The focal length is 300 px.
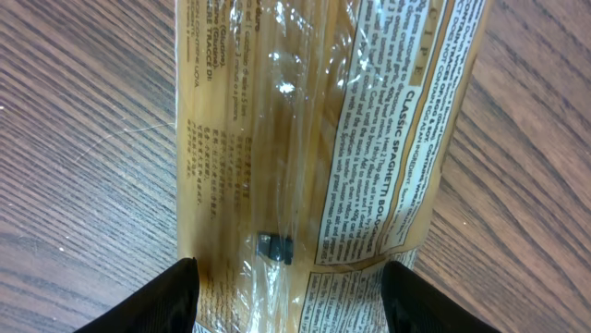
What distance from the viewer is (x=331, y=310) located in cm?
9.5

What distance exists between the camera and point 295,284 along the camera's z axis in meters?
0.09

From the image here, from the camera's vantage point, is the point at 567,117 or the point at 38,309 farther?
the point at 38,309

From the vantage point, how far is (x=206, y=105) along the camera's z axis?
0.08 meters

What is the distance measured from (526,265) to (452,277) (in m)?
0.03

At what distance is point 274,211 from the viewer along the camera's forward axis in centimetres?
8.2

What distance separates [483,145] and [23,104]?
0.17 meters

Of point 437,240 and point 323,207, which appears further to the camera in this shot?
point 437,240

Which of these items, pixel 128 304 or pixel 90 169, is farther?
pixel 90 169

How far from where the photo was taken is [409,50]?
0.07 metres

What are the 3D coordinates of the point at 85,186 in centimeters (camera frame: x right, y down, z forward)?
(-8.1, 0.8, 11.6)

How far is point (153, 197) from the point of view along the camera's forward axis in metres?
0.12

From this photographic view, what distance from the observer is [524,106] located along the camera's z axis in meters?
0.10

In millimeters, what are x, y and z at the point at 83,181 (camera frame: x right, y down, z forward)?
(-81, 6, 115)

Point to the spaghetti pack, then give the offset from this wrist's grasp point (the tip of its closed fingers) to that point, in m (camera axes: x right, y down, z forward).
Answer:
[305, 139], offset (0.003, -0.041, -0.019)

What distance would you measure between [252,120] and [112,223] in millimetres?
85

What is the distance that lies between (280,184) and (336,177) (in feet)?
0.05

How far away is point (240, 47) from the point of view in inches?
2.88
